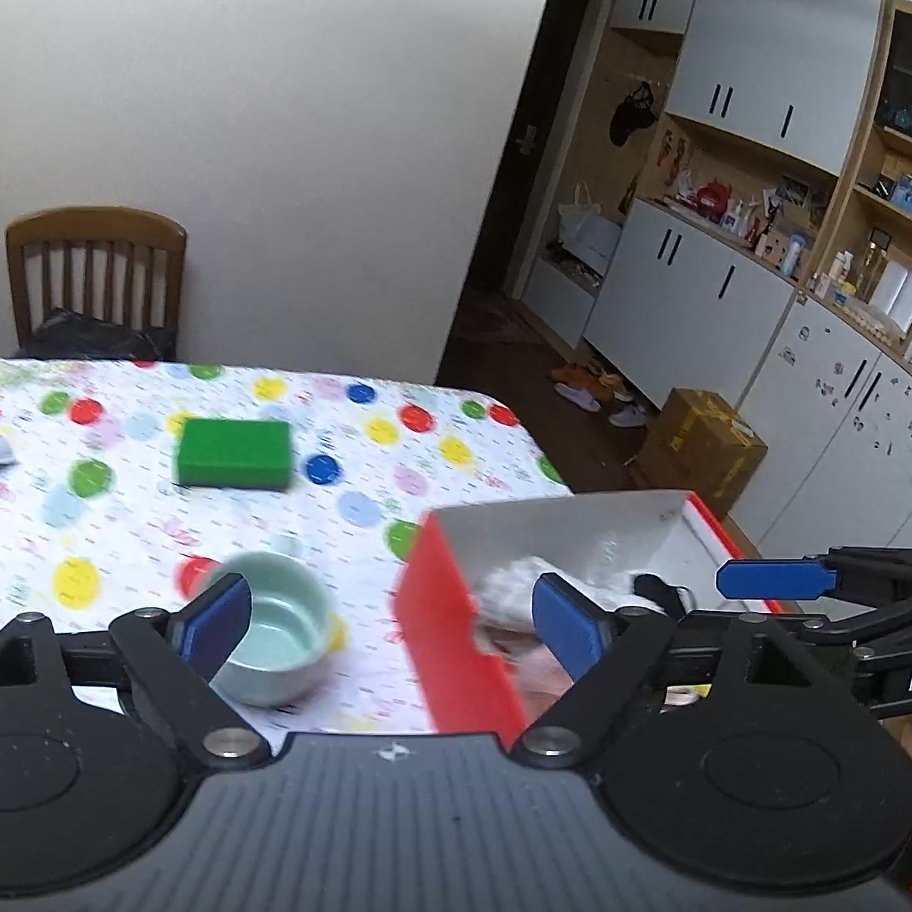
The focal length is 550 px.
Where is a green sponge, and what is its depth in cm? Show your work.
Location: (250, 455)
Edges: (176, 452), (291, 455)
Apparent size = √((291 − 176)² + (455 − 452)²) = 115 px
Actual size ≈ 10.1 cm
Distance from the camera = focal length × actual size ÷ apparent size = 550 × 10.1 ÷ 115 = 48.3 cm
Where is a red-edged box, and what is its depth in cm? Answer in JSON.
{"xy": [665, 533], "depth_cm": 46.0}
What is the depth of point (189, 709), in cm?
6.2
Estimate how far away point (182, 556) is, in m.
0.393
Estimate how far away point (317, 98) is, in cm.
95.1
